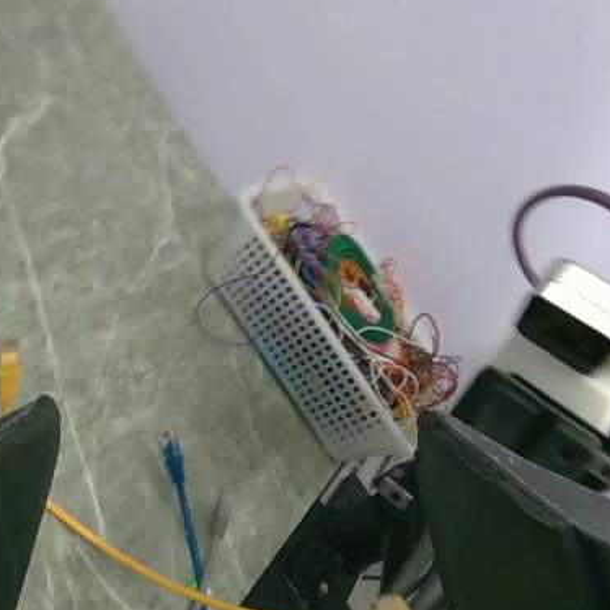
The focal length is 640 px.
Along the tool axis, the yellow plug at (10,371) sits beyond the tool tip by 193 mm.
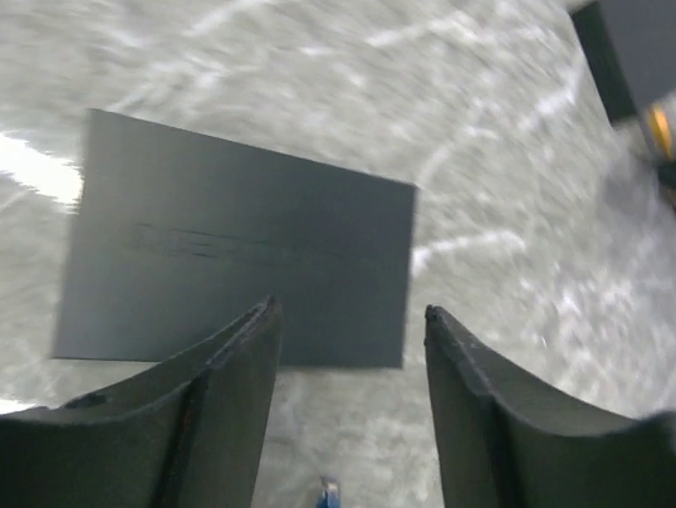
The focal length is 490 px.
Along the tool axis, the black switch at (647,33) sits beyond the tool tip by 306 mm.
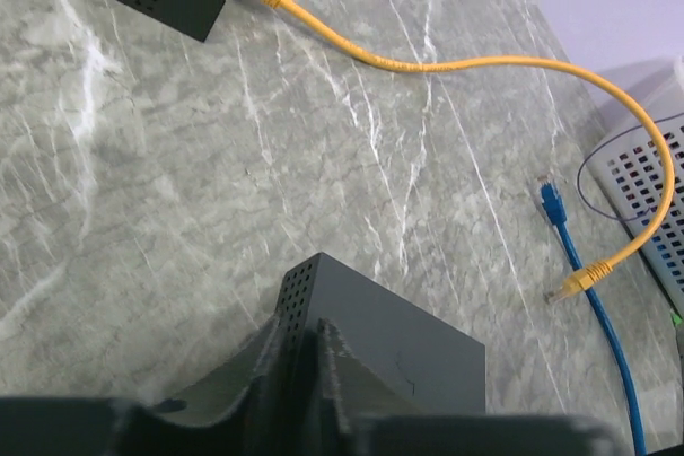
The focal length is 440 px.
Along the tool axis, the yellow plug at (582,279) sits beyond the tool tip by 108 mm.
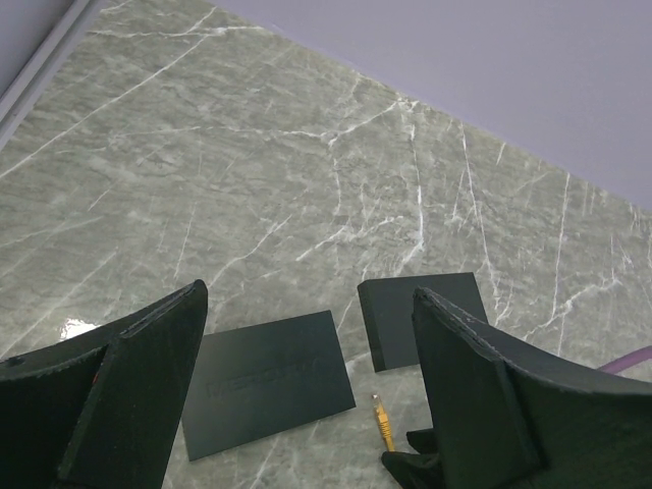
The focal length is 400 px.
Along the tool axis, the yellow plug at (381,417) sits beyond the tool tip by 46 mm.
